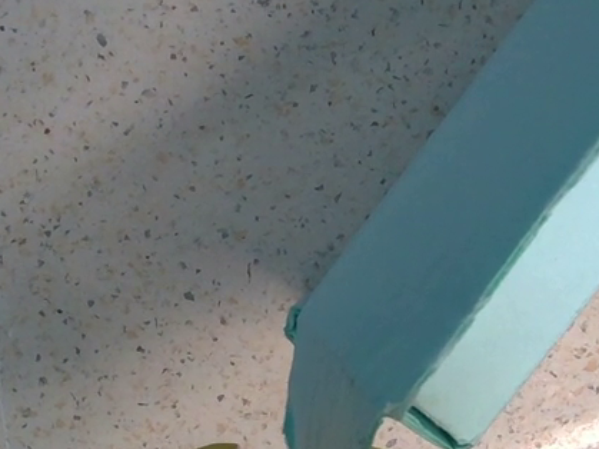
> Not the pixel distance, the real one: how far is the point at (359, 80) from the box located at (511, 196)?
Approx. 145 millimetres.
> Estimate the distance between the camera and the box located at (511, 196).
Approx. 76 millimetres.
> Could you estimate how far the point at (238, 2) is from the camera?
Approx. 217 millimetres.
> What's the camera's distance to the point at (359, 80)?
Approx. 212 millimetres.
